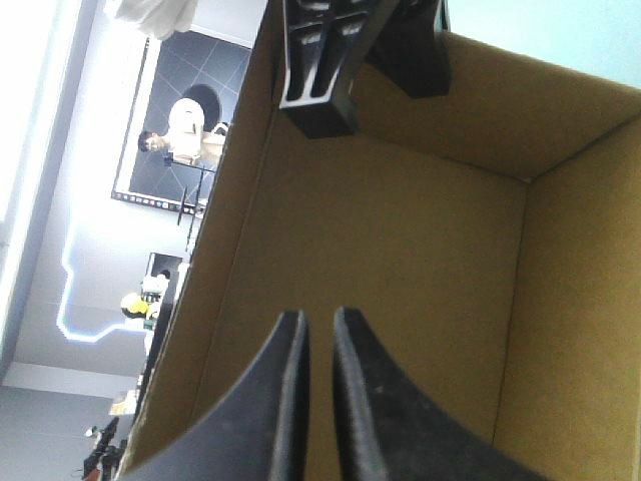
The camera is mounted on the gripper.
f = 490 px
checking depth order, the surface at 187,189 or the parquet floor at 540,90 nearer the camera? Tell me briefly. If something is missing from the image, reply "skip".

skip

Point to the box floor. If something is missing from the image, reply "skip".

401,252

